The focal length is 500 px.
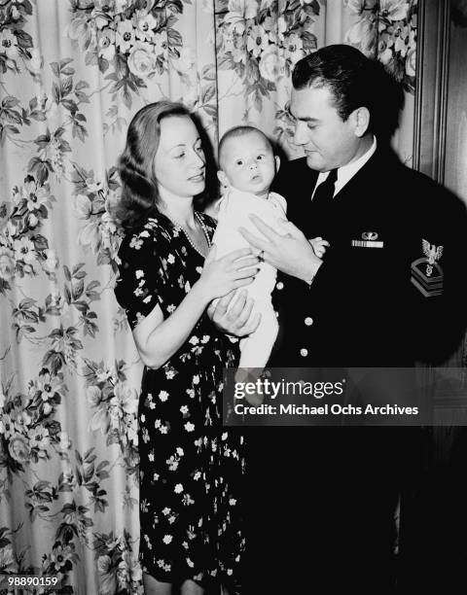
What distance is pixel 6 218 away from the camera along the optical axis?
1.92 metres

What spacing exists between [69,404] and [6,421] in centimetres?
26

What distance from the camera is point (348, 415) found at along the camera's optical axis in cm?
159

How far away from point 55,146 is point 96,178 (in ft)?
0.61

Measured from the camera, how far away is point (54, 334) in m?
1.99

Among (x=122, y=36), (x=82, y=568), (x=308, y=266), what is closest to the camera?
(x=308, y=266)

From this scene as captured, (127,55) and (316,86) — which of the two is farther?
(127,55)

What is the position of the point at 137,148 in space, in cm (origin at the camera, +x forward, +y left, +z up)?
(144, 27, 43)

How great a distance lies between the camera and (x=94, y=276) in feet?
6.46

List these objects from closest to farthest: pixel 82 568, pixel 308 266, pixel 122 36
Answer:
pixel 308 266
pixel 122 36
pixel 82 568

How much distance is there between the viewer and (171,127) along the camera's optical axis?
142cm

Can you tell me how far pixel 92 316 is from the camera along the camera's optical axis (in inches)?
78.2

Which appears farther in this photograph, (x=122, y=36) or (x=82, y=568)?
(x=82, y=568)

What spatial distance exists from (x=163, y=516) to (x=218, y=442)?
10.5 inches

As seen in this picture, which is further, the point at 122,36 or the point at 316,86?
the point at 122,36

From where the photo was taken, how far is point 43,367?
2006 millimetres

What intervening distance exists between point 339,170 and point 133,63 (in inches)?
34.7

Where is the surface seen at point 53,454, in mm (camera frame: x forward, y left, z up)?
(2057, 737, -645)

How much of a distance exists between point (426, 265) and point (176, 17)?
1.25 metres

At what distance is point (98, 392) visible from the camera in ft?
6.64

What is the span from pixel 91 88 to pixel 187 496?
4.76 feet

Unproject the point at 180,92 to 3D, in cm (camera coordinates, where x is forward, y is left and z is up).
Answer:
(185, 20, 75)

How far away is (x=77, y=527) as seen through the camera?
2105 millimetres
